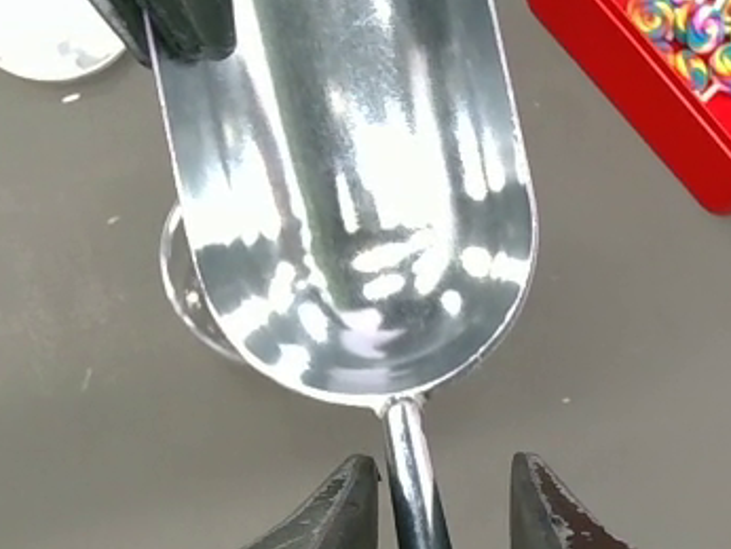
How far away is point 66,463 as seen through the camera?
1.333 ft

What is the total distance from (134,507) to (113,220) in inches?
5.53

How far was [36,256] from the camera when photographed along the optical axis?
1.373 feet

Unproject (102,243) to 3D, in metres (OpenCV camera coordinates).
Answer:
(-0.126, -0.014, 0.423)

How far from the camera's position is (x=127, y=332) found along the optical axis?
419 mm

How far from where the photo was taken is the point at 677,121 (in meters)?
0.43

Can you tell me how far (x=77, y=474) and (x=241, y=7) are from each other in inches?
12.35

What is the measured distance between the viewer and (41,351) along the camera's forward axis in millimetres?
413

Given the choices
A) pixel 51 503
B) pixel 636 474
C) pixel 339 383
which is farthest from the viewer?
pixel 636 474

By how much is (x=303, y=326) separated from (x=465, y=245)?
3.1cm

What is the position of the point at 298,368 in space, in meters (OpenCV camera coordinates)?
(-0.011, 0.016, 0.138)

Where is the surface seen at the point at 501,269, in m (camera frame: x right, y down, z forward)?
(0.023, -0.001, 0.138)

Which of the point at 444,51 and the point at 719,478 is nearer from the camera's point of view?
the point at 444,51

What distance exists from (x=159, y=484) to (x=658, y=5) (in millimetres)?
371

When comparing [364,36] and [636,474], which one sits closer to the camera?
[364,36]

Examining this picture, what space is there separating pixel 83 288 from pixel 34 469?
0.09 meters

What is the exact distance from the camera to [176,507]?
0.41m

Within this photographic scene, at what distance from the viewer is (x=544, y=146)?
460 millimetres

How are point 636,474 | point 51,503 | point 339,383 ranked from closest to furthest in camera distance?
1. point 339,383
2. point 51,503
3. point 636,474

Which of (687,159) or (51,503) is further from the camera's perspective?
(687,159)

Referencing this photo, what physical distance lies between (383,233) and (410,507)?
48 mm

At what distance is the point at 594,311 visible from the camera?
0.45 m

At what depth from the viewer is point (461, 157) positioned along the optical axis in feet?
0.47
